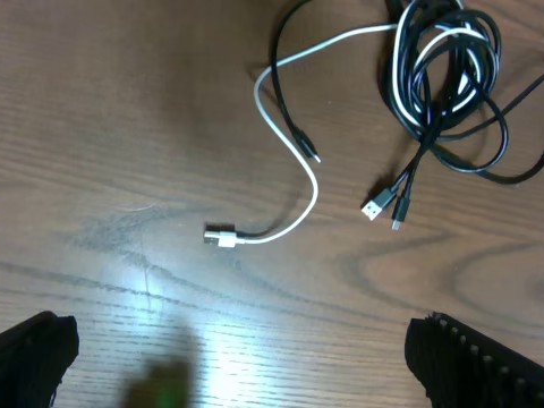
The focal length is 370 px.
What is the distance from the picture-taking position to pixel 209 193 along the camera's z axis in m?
0.300

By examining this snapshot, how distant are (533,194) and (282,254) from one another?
243 millimetres

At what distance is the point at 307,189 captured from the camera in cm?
31.6

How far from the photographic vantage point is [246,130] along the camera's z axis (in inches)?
11.84

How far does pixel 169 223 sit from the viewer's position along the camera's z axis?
0.295 m

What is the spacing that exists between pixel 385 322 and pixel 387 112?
18.7 cm

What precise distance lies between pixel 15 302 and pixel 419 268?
1.133 feet

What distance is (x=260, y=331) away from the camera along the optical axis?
1.048 ft

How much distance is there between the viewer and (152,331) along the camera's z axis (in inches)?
11.86

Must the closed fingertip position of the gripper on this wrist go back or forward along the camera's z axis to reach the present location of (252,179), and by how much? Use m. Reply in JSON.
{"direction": "forward", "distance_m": 0.211}

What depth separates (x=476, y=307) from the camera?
1.175 feet

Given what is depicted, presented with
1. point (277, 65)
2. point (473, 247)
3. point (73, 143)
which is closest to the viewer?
point (73, 143)

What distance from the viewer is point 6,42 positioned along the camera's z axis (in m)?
0.259

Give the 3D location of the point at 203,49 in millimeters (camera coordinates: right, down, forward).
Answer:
(-55, -123, 288)

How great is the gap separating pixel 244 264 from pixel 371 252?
0.113m

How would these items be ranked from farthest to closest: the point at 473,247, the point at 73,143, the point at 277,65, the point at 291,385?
the point at 473,247 > the point at 291,385 > the point at 277,65 > the point at 73,143

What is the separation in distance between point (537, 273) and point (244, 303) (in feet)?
0.926

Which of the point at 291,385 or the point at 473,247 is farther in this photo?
the point at 473,247

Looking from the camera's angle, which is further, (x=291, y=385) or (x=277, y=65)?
(x=291, y=385)

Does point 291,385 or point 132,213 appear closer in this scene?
point 132,213

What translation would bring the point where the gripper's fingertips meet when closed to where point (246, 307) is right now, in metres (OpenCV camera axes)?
(-0.014, 0.055, 0.220)

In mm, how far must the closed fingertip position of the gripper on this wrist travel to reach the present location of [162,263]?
219

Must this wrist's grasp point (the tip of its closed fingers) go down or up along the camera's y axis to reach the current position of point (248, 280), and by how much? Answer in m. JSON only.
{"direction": "down", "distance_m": 0.031}

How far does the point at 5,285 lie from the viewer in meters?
0.274

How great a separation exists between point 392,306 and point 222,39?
0.897ft

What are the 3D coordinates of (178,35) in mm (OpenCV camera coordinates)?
(-74, -132, 284)

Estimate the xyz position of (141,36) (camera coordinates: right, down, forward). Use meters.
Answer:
(-0.102, -0.130, 0.278)
